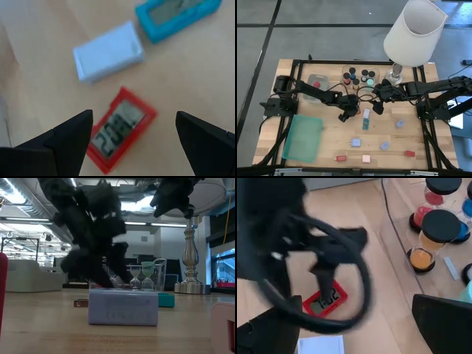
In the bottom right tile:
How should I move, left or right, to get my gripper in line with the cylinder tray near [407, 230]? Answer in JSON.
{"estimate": "right"}
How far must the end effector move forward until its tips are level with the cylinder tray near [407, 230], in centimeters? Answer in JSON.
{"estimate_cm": 27.9}
